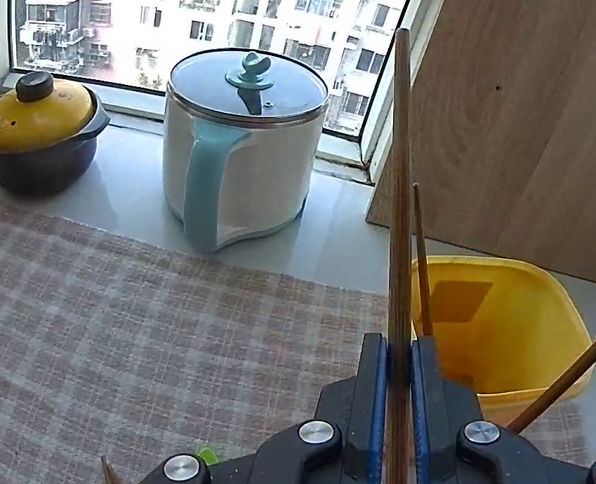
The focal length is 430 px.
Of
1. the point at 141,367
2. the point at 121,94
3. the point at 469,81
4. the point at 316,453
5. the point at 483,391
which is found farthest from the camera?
the point at 121,94

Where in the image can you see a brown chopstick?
[398, 217]

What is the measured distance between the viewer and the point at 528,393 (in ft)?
0.71

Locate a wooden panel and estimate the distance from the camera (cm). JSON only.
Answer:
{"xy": [577, 111], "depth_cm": 40.2}

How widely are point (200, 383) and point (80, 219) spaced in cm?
23.8

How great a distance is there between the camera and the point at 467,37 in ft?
1.27

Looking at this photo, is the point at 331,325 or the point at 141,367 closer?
the point at 141,367

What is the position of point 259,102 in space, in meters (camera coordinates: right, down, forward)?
(-0.039, -0.128, 0.387)

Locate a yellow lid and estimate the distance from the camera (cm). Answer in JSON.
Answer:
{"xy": [40, 143], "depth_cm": 40.3}

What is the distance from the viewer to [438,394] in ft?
0.29

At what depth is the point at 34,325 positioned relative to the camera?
0.34 metres

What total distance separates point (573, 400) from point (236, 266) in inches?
15.15

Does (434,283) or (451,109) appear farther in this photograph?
(451,109)

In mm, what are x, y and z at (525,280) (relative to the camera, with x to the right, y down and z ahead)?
(176, 31, 305)

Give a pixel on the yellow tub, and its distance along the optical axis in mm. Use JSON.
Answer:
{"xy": [535, 350], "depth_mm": 307}

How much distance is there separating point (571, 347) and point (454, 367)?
13.5 centimetres

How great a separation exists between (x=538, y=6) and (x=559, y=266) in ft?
1.17

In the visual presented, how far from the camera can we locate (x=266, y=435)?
31.9cm

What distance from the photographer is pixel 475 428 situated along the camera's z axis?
2.89 inches

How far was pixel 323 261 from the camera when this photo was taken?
1.532ft

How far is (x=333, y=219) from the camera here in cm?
52.1
